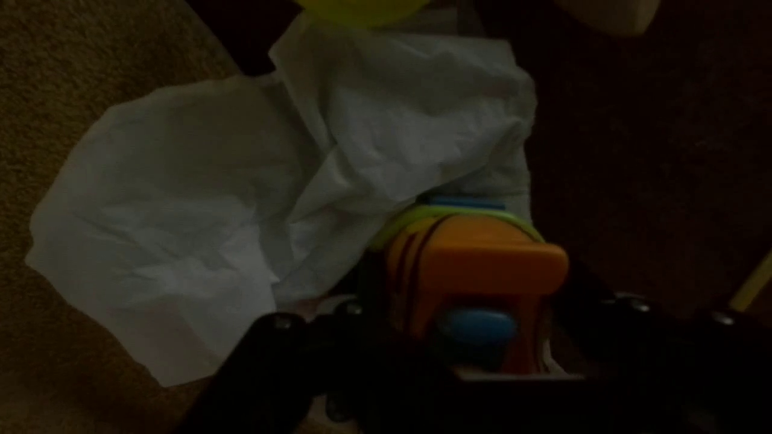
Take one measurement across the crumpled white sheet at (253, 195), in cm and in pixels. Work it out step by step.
Actual size ≈ 16.4 cm
Opposite edges: (58, 292), (517, 65)
Size in pixels = √((517 − 58)² + (292 − 65)²) = 512 px
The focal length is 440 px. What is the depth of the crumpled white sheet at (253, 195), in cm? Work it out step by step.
Depth = focal length × actual size / size in pixels = 440 × 16.4 / 512 = 14.1 cm
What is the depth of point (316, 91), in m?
0.146
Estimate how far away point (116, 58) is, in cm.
15.0
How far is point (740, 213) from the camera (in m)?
0.200
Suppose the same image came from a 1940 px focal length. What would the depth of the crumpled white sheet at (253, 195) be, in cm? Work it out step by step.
Depth = focal length × actual size / size in pixels = 1940 × 16.4 / 512 = 62.1 cm
